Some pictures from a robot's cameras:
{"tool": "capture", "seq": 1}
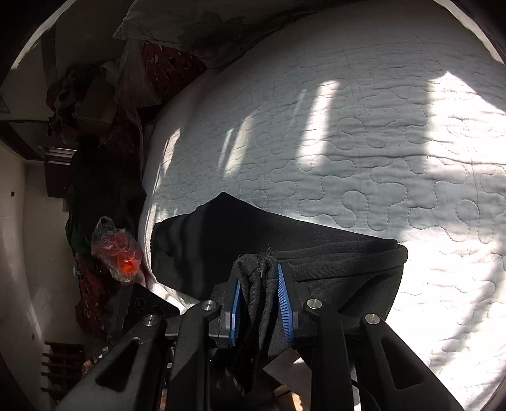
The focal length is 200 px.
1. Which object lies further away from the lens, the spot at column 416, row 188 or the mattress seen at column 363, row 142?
the mattress seen at column 363, row 142
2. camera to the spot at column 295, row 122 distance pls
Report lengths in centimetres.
17.5 cm
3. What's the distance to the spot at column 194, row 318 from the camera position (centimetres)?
7.0 cm
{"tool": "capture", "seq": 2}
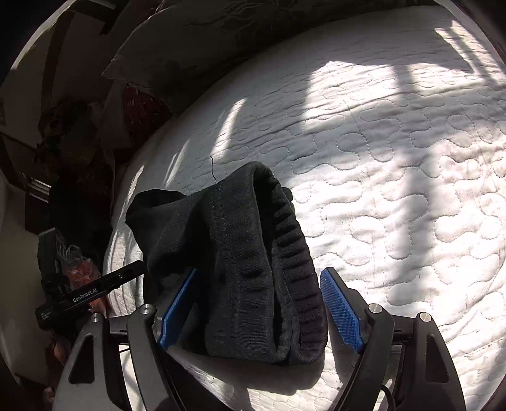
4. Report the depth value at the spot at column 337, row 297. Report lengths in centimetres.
8.4 cm
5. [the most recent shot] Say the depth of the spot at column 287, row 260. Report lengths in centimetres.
11.2 cm
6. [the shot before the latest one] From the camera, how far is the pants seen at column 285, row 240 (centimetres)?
15.6 cm
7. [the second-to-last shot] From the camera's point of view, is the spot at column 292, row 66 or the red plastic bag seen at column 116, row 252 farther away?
the red plastic bag seen at column 116, row 252
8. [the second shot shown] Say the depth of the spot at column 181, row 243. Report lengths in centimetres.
12.0 cm
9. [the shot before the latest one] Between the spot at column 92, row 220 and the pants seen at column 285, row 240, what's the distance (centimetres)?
73.3 cm
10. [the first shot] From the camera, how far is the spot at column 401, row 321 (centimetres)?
10.5 cm
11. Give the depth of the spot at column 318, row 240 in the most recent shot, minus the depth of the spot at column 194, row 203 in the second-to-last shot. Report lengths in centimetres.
-18.4 cm
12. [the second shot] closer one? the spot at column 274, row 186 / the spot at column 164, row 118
the spot at column 274, row 186
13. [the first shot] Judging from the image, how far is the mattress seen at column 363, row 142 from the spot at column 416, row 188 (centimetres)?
5.6 cm
